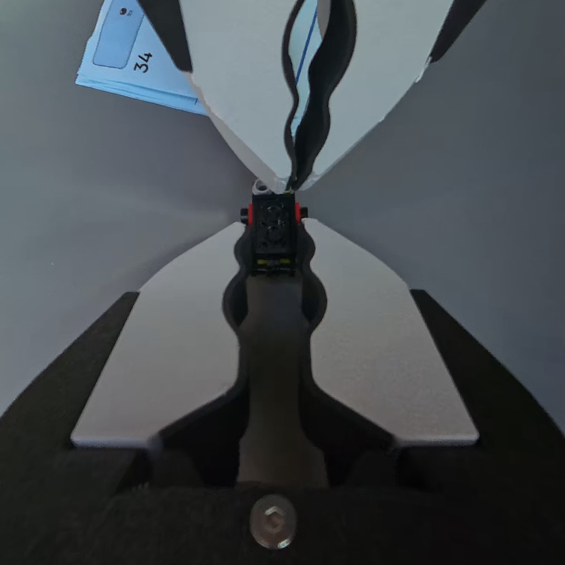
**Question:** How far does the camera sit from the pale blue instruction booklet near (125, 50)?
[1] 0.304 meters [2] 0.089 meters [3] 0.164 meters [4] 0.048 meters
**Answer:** [3] 0.164 meters

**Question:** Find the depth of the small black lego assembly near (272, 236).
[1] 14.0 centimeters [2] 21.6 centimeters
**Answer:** [1] 14.0 centimeters

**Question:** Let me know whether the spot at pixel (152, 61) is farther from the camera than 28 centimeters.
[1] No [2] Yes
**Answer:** [1] No

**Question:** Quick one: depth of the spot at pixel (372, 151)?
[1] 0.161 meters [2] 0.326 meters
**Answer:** [1] 0.161 meters

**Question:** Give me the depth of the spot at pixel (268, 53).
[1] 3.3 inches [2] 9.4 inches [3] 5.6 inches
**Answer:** [1] 3.3 inches

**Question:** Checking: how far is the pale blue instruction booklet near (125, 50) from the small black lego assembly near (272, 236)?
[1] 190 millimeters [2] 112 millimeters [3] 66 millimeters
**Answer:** [2] 112 millimeters

